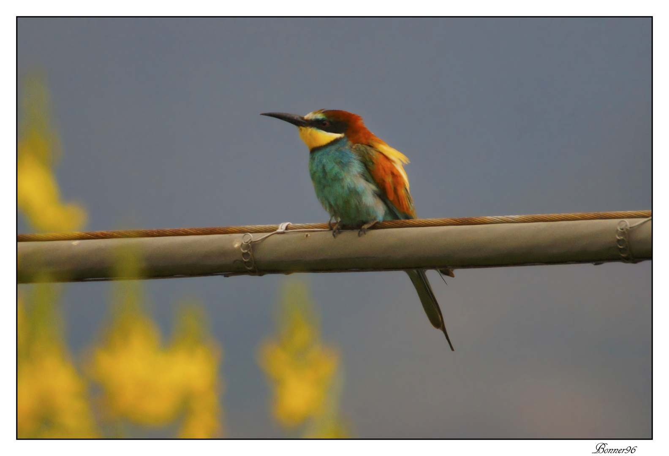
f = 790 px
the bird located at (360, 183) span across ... 8.9 centimetres
